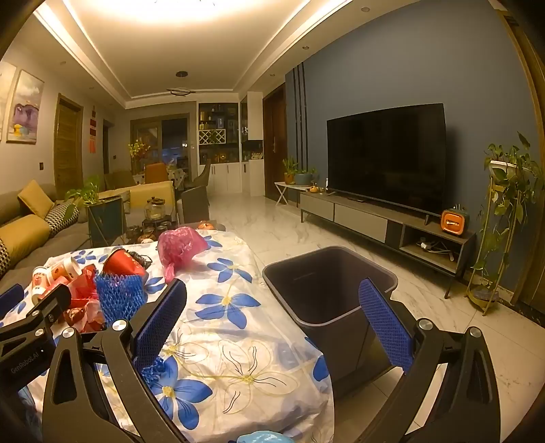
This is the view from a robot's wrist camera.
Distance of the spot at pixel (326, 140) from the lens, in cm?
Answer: It's about 245.7cm away.
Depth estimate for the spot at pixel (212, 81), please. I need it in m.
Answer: About 3.610m from the camera.
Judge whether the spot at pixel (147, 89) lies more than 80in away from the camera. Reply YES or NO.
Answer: YES
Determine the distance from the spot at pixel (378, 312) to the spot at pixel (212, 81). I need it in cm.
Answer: They're about 485.9cm apart.
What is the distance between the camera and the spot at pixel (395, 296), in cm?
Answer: About 107.3cm.
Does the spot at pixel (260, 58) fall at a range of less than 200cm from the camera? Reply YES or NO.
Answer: NO
